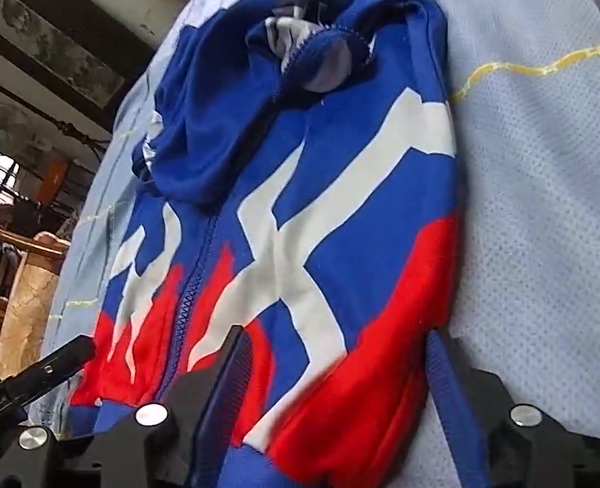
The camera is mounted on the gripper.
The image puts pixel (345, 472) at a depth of 4.2 inches.
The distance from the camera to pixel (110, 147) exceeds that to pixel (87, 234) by 4.4 inches.
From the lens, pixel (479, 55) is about 5.8 inches away.
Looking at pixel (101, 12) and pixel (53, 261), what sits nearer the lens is pixel (53, 261).
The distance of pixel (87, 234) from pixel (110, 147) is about 7.5 inches.
